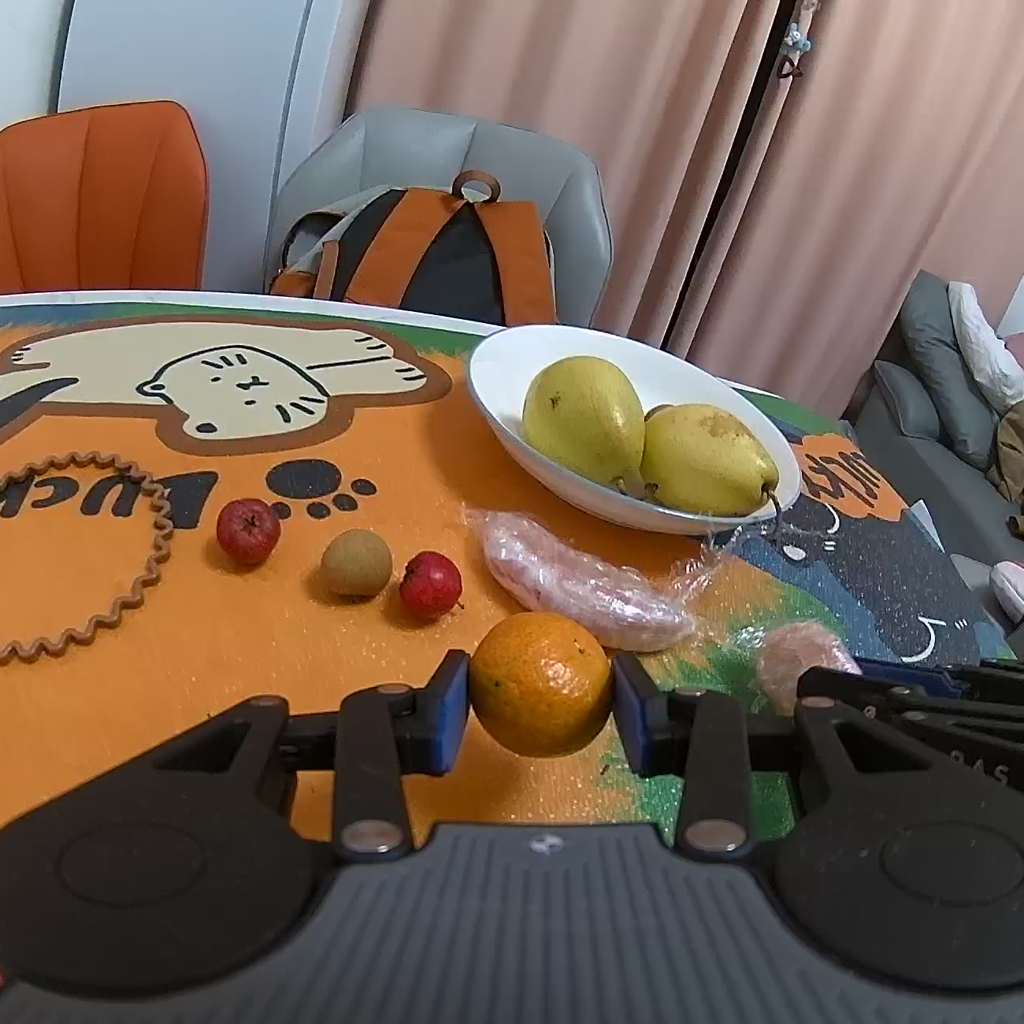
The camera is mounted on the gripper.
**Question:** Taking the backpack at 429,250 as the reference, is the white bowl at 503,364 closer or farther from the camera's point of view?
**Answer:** Closer

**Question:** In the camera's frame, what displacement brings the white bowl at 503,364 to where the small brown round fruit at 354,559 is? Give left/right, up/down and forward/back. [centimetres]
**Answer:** Left: 4.7 cm, down: 11.0 cm and back: 13.0 cm

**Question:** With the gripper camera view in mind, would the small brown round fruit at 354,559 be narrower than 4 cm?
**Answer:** Yes

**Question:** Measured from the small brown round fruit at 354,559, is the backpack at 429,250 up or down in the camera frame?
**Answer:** Up

